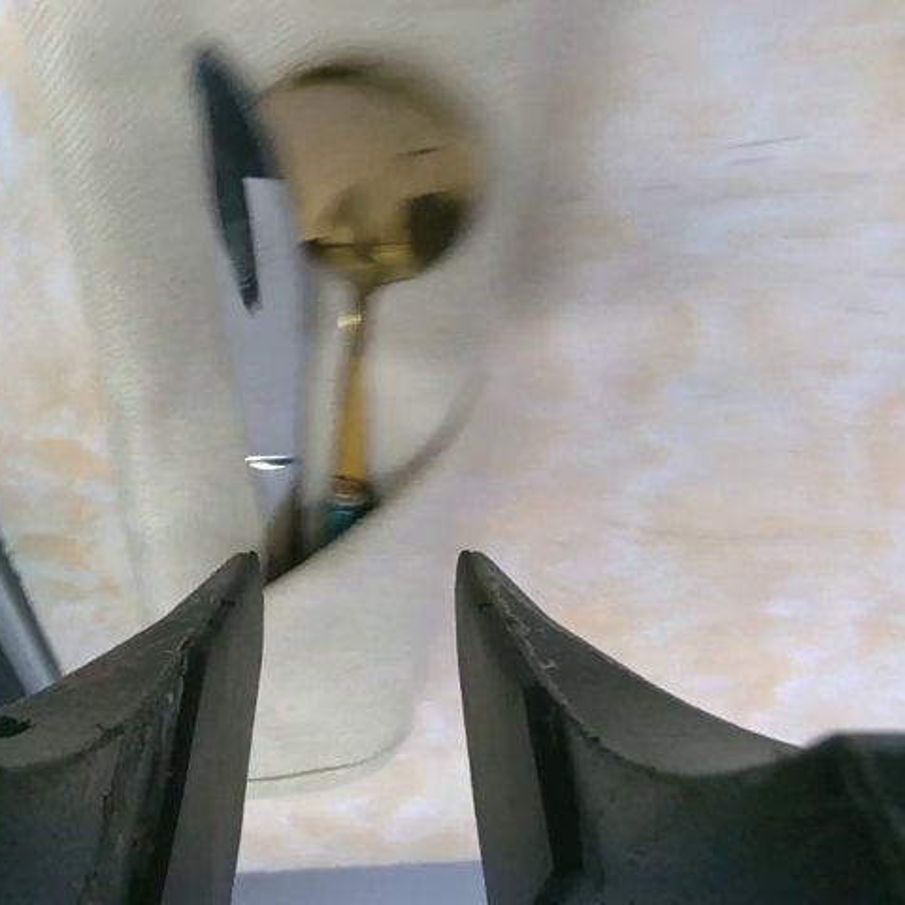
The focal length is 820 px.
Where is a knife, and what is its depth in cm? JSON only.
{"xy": [255, 221], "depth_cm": 14.2}
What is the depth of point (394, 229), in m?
0.141
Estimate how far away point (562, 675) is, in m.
0.089
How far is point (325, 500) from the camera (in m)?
0.189
